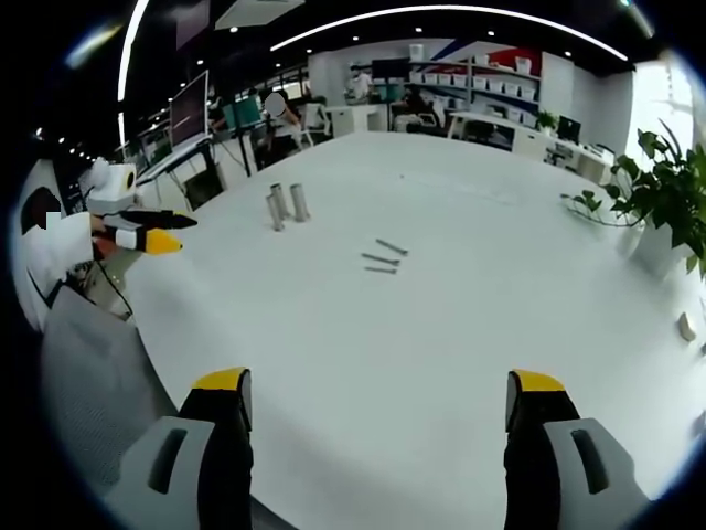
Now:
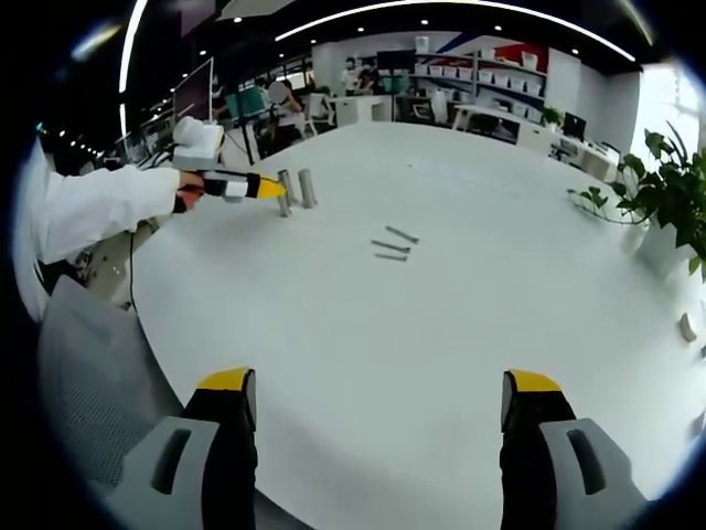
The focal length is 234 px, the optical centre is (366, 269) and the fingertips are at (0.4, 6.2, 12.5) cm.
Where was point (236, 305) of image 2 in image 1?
[232, 316]
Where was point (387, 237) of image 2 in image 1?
[378, 250]
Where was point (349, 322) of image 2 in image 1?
[340, 334]
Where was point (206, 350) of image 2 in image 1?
[204, 358]
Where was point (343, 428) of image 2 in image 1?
[337, 434]
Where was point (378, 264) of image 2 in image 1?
[369, 276]
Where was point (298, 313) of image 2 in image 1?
[291, 324]
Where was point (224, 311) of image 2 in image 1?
[220, 322]
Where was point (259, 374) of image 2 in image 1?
[254, 376]
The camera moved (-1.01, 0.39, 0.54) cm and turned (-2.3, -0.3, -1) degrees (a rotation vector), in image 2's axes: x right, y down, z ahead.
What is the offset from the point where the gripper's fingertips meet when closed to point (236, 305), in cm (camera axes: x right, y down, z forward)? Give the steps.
Same point in image 1: (232, 316)
Lens distortion: too large to triangulate
Estimated depth ~ 23.8 cm
Right of the camera ~ -15.1 cm
Down from the camera ~ 4.1 cm
From the fingertips = (right, down, depth) - fingertips = (-15.1, 4.1, 23.8) - (0.4, 6.2, 12.5) = (-15.5, -2.1, 11.3) cm
Between the fingers? no
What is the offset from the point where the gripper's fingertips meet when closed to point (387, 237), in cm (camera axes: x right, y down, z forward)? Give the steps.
Same point in image 1: (378, 250)
Lens distortion: small
Corrected for the turn = (378, 250) rotated by (2.3, 0.3, 1) degrees = (380, 241)
Parallax in x = 380 - 387 = -7 px, too small to triangulate
Estimated depth ~ 30.6 cm
Right of the camera = (x - centre x) * depth / focal length = (387 - 366) * 30.6 / 234 = 2.7 cm
Down from the camera = (y - centre y) * depth / focal length = (237 - 269) * 30.6 / 234 = -4.2 cm
From the fingertips = (right, down, depth) - fingertips = (2.7, -4.2, 30.6) - (0.4, 6.2, 12.5) = (2.3, -10.4, 18.1) cm
Between the fingers? no
